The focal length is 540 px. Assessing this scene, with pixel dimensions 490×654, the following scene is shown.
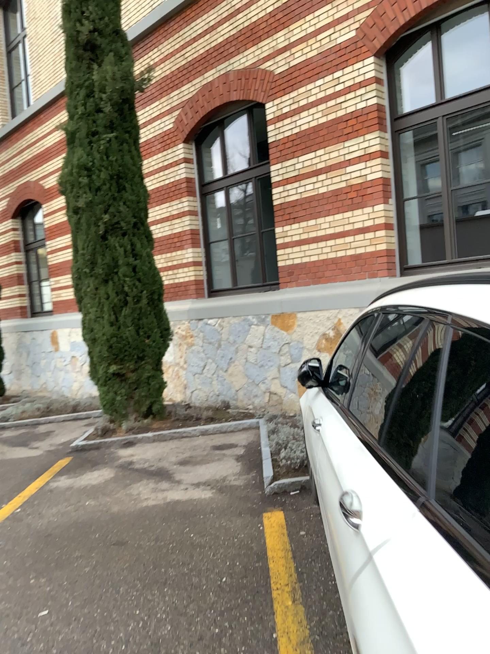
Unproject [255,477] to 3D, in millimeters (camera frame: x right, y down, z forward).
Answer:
(99, 1382, 4770)

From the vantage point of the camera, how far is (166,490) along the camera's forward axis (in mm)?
4637

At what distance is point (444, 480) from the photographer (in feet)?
3.43

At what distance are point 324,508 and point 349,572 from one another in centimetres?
47

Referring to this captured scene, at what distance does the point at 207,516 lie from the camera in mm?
3961

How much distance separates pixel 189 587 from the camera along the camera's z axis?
2.94 metres

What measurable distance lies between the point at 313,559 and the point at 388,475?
82.7 inches

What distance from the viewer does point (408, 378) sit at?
1376mm

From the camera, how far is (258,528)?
3.63 meters

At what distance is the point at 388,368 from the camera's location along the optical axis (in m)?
1.69

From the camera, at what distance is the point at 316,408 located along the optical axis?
2.51 metres

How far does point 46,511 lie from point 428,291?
3944 millimetres

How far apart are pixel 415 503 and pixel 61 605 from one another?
2513mm

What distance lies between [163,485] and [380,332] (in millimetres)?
3428

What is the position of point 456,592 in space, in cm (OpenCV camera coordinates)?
(31, 40, 79)

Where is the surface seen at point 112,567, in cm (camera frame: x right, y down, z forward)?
(-79, 149, 329)

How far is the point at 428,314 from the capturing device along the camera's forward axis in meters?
1.37
